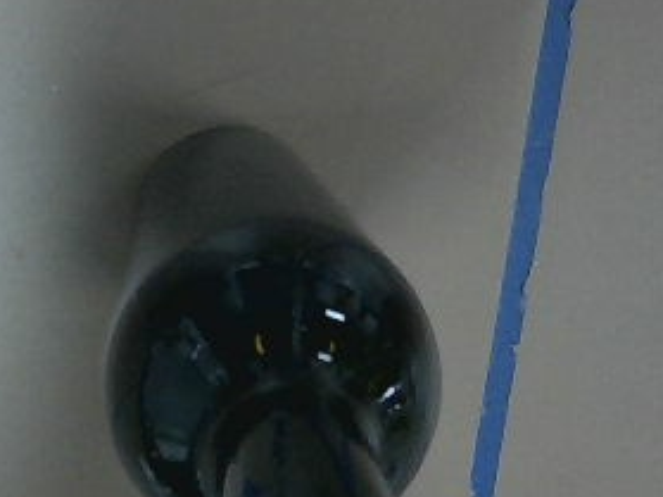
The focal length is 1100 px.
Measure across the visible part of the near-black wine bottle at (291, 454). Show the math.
True span ≈ 6.3 cm
Edge pixels: (126, 465), (425, 446)
Span in pixels = √((425 − 126)² + (465 − 446)²) = 300 px
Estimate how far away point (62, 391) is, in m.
0.390
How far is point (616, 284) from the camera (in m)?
0.392
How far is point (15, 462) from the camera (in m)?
0.396
